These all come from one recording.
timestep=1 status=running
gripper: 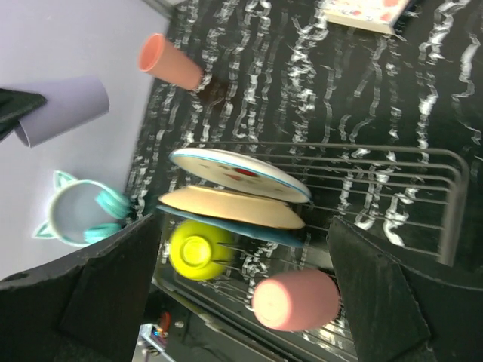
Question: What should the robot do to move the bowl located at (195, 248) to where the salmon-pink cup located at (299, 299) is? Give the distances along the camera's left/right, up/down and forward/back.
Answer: Right 137 mm; down 28 mm; back 133 mm

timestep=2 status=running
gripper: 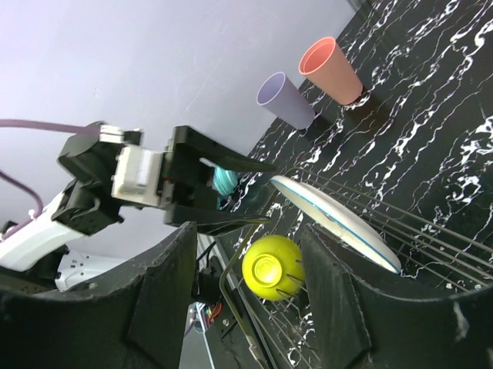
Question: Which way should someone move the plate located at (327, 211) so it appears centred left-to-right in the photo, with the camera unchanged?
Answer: Left

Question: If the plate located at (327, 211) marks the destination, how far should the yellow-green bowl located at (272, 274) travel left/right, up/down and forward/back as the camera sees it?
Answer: Right 48 mm; up 108 mm; back 139 mm

